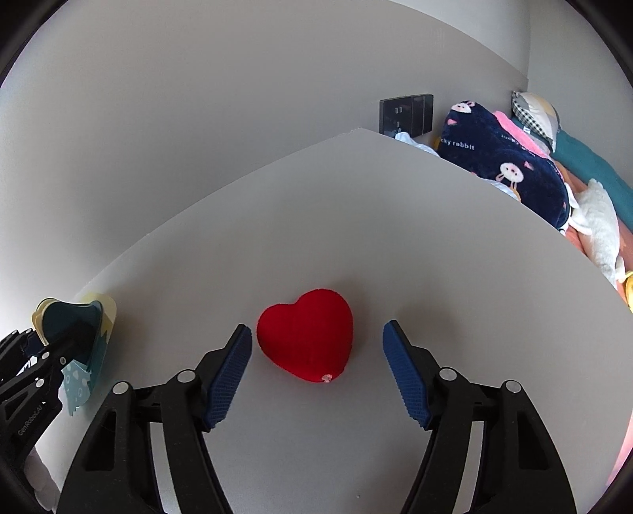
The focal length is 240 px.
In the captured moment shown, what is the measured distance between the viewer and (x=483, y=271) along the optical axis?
14.2 cm

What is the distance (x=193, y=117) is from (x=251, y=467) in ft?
0.85

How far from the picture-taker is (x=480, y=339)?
0.375 feet

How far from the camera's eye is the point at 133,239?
7.60 inches

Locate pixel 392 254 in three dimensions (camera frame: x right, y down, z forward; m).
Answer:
(0.051, -0.008, 0.159)

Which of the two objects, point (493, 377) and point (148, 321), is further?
point (148, 321)

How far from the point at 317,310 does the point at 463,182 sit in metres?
0.21

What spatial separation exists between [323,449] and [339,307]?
0.235 ft

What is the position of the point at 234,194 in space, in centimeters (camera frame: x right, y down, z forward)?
(-8.1, -7.1, 22.3)

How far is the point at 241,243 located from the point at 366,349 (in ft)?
0.39

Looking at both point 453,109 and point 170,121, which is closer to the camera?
point 170,121

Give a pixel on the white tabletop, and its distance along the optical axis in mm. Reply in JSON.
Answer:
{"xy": [436, 257], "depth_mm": 153}

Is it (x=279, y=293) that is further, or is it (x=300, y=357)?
(x=279, y=293)

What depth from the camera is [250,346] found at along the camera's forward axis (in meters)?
0.11

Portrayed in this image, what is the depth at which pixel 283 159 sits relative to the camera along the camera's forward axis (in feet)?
0.85

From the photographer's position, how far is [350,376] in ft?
0.37

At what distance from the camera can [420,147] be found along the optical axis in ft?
1.17

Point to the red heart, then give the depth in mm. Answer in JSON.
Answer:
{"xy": [306, 336], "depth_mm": 106}

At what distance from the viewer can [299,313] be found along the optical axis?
11.3 centimetres
